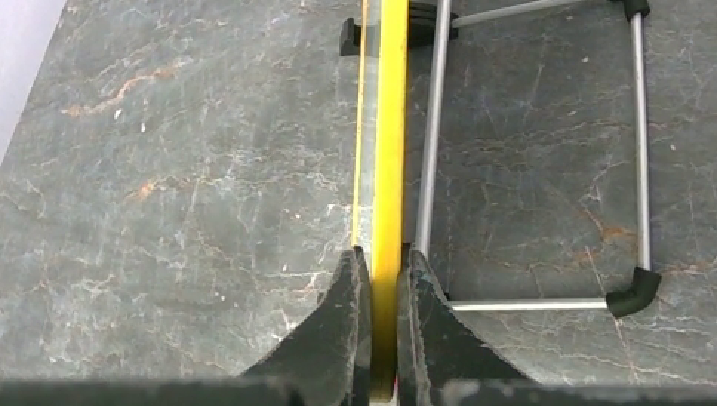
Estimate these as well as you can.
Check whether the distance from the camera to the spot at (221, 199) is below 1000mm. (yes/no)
Yes
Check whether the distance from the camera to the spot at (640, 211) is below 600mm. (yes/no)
Yes
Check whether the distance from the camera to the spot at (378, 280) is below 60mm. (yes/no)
No
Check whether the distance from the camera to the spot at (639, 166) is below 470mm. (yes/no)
Yes
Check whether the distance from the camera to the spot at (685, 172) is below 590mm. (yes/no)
Yes
